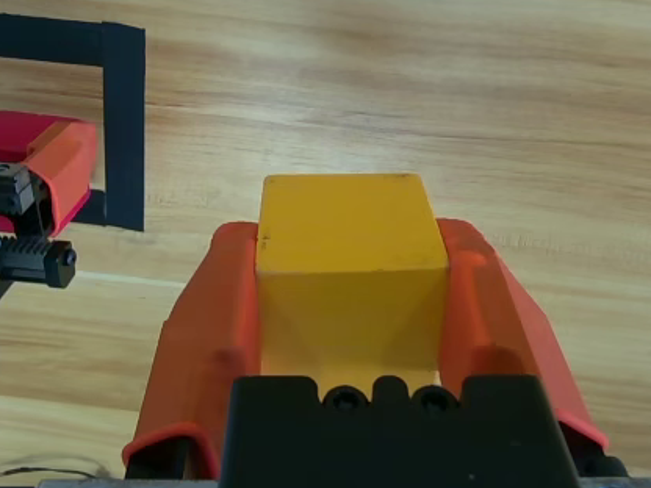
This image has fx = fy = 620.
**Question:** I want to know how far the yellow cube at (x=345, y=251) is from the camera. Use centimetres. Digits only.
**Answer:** 13.0

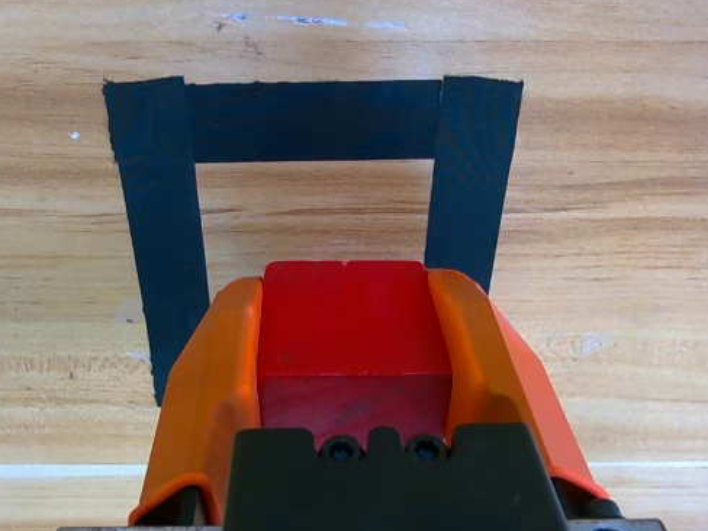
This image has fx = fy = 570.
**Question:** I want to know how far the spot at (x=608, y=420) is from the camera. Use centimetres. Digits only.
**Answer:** 19.8

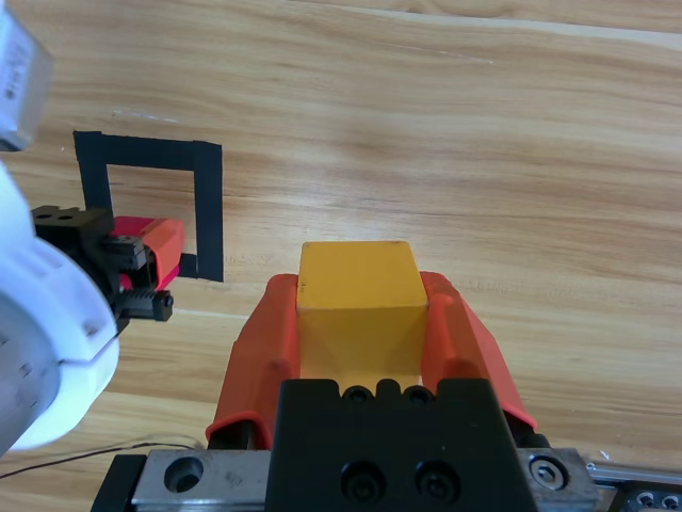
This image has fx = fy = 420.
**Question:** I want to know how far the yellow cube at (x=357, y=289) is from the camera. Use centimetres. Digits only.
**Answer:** 13.1

